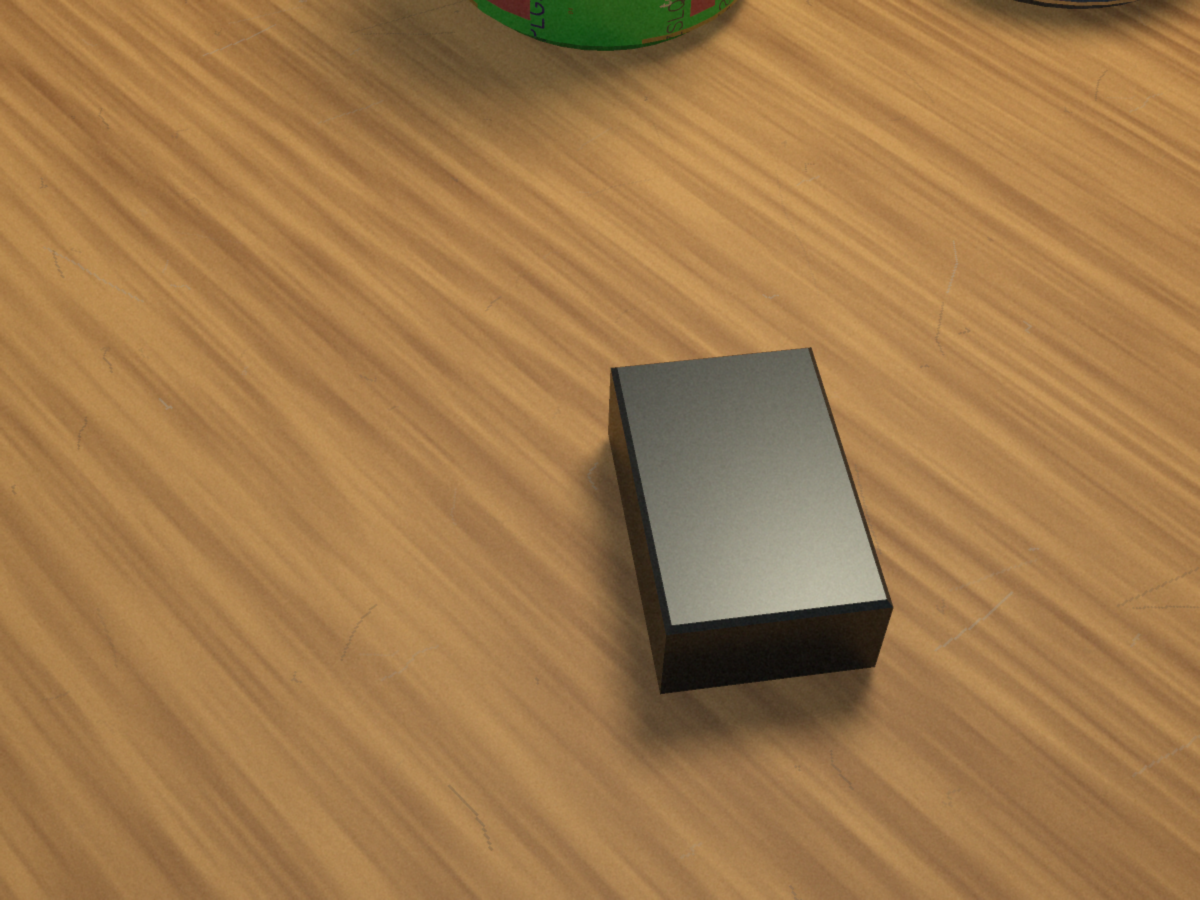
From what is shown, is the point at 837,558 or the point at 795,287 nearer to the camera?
the point at 837,558

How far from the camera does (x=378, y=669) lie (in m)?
0.277

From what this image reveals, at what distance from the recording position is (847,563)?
0.873 ft

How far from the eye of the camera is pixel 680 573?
0.264 m

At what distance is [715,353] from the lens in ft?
1.064

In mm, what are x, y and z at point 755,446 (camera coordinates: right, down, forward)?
(28, -1, 281)

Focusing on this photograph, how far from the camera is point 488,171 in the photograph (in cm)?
35.7

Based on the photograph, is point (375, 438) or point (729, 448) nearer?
point (729, 448)

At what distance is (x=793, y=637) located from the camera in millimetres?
265

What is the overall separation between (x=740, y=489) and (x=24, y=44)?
0.732 feet

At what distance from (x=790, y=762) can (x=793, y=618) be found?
26 millimetres

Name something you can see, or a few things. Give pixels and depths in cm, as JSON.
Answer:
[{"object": "block", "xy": [744, 521], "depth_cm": 27.1}]

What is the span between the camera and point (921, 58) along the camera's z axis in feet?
1.265

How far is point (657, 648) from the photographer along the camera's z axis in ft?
0.887

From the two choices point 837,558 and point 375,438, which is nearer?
point 837,558

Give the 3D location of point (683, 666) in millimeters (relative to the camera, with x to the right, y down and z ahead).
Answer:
(14, 37, 267)

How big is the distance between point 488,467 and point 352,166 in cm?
9.3
